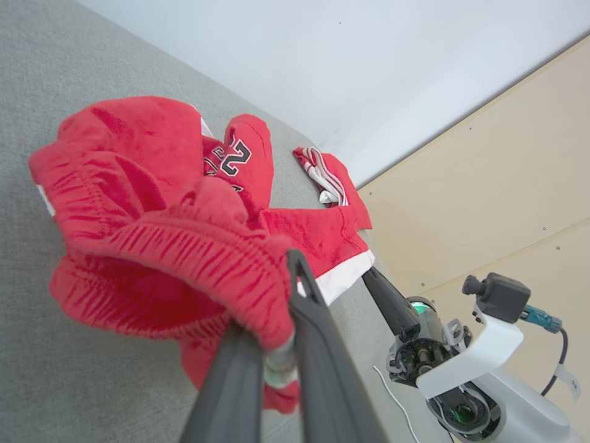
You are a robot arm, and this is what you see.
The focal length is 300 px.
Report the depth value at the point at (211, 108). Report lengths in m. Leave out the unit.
0.38

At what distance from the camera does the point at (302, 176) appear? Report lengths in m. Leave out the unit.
0.50

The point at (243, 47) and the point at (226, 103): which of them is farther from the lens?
point at (243, 47)

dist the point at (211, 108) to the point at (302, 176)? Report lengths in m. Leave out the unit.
0.19

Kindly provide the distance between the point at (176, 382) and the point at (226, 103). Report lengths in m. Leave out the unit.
0.37

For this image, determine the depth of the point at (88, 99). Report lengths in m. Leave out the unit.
0.22

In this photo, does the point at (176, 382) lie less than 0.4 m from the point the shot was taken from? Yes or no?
yes

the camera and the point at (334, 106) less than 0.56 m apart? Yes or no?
no

